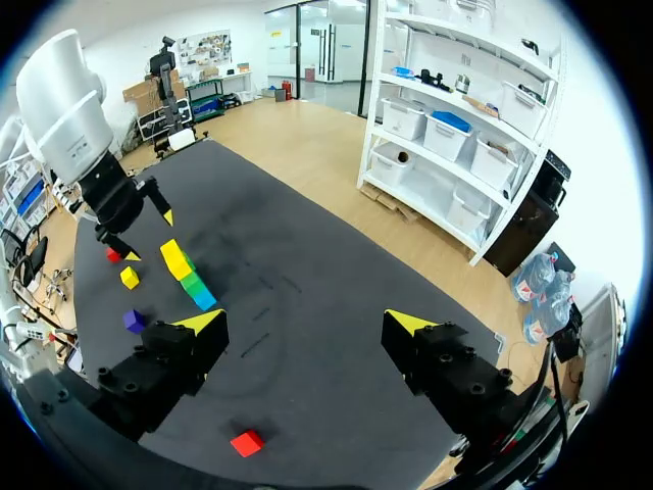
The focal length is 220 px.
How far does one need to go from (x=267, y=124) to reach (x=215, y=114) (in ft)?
3.781

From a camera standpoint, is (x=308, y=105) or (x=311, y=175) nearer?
(x=311, y=175)

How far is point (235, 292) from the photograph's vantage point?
353 mm

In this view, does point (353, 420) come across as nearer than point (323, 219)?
Yes

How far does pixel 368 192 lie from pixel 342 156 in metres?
0.638

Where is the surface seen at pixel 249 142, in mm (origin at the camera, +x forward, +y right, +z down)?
(2259, -735, -1107)

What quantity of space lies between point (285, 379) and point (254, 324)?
10.1 centimetres

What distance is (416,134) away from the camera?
116.1 centimetres

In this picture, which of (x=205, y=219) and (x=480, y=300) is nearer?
(x=205, y=219)

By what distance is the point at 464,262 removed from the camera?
124.0 cm

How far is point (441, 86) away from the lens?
3.143 feet

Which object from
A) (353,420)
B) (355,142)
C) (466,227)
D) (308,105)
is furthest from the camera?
(308,105)

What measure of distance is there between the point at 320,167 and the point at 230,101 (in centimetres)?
253.7

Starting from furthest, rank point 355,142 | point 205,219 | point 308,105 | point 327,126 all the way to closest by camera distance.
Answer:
point 308,105, point 327,126, point 355,142, point 205,219

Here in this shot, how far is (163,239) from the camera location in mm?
423

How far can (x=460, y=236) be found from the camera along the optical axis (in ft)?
4.008

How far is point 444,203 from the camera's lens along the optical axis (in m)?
1.394

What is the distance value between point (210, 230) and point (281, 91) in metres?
3.839

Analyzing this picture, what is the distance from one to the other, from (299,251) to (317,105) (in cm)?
365.0

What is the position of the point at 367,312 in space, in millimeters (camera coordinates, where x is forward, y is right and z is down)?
(335, 91, 124)

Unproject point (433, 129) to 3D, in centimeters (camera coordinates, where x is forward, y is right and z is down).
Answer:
(100.9, 70.7, -64.0)

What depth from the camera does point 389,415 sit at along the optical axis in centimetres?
21.9

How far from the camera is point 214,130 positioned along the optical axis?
2571mm
